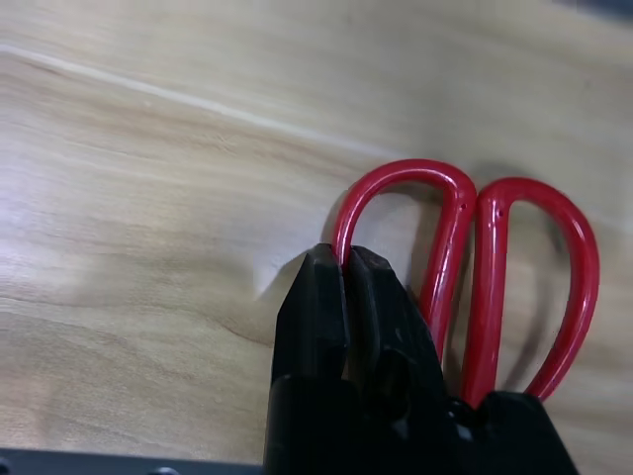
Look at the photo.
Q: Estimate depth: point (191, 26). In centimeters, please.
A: About 14.4 centimeters
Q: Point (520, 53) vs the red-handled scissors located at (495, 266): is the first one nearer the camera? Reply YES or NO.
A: NO
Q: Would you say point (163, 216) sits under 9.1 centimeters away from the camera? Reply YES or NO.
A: NO
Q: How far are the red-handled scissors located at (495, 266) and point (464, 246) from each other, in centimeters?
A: About 1.1 centimeters
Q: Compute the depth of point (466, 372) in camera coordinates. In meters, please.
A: About 0.116 meters
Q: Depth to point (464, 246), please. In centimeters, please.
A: About 12.1 centimeters
